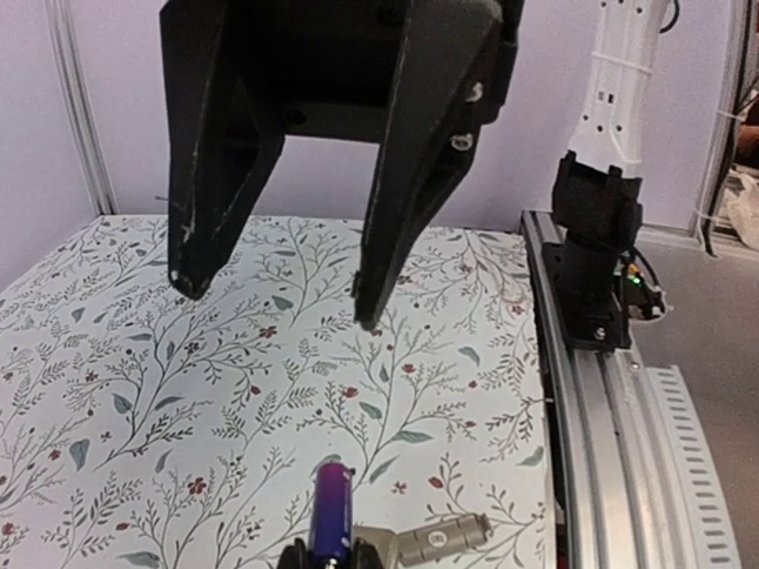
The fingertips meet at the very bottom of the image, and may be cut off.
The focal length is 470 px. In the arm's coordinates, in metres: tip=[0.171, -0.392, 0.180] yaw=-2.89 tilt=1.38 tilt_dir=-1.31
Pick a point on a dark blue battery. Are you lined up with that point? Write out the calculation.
Dark blue battery: at (332, 509)
Spot straight below the gripper: (328, 562)
Gap right in the picture ≈ 0.000 m
Gap up in the picture ≈ 0.013 m
Picture right, in the arm's axes = (cos(yaw), sin(yaw)) = (cos(-2.89), sin(-2.89)) = (-0.969, -0.249)
Picture up, in the arm's axes = (-sin(yaw), cos(yaw)) = (0.249, -0.969)
Move = gap right * picture right + gap up * picture up = 0.000 * (-0.969, -0.249) + 0.013 * (0.249, -0.969) = (0.003, -0.013) m
Goal = tip + move = (0.171, -0.392) + (0.003, -0.013) = (0.174, -0.405) m
Length of the move = sqrt(0.003^2 + (-0.013)^2) = 0.013 m
Lined up (within 0.02 m)? 0.013 < 0.02, so yes
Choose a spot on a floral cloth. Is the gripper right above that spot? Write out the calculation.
Floral cloth: at (108, 447)
Spot straight below the gripper: (328, 562)
Gap right in the picture ≈ -0.190 m
Gap up in the picture ≈ 0.177 m
Picture right, in the arm's axes = (cos(yaw), sin(yaw)) = (cos(-2.89), sin(-2.89)) = (-0.969, -0.249)
Picture up, in the arm's axes = (-sin(yaw), cos(yaw)) = (0.249, -0.969)
Move = gap right * picture right + gap up * picture up = -0.190 * (-0.969, -0.249) + 0.177 * (0.249, -0.969) = (0.228, -0.124) m
Goal = tip + move = (0.171, -0.392) + (0.228, -0.124) = (0.399, -0.516) m
Length of the move = sqrt(0.228^2 + (-0.124)^2) = 0.260 m
Lined up (within 0.02 m)? 0.260 >= 0.02, so no
